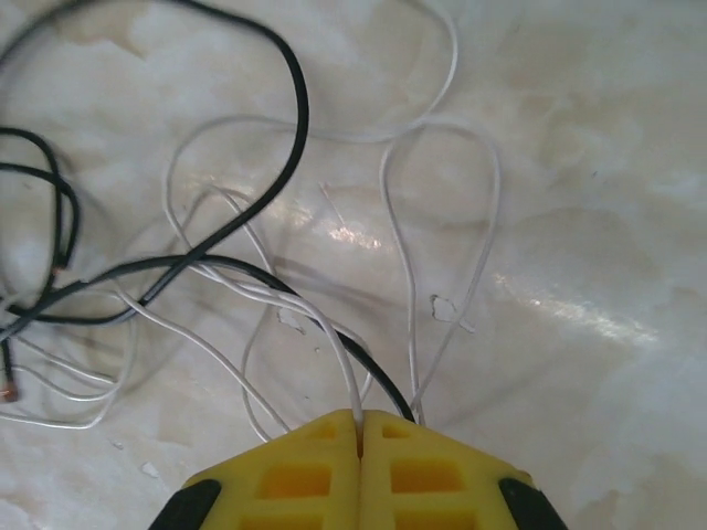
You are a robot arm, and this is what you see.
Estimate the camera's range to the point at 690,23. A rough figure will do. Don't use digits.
One hundred nineteen millimetres.
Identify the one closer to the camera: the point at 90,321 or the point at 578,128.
The point at 578,128.
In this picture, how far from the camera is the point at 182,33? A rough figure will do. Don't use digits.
One hundred forty-eight millimetres.
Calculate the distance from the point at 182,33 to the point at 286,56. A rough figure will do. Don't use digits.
Forty millimetres.
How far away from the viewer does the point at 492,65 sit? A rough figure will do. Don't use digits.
One hundred thirty millimetres.
